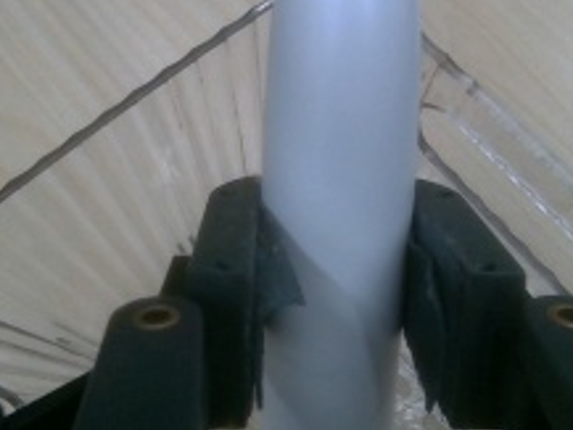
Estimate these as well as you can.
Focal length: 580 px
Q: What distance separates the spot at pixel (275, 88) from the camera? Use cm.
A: It's about 9 cm away.
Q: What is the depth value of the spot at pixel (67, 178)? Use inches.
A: It's about 8 in away.
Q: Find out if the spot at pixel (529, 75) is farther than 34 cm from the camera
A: nope
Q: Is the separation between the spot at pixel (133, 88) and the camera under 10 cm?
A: nope
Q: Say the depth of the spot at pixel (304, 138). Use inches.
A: The spot at pixel (304, 138) sits about 3 in away.
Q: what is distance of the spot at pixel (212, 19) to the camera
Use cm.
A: 24 cm from the camera.
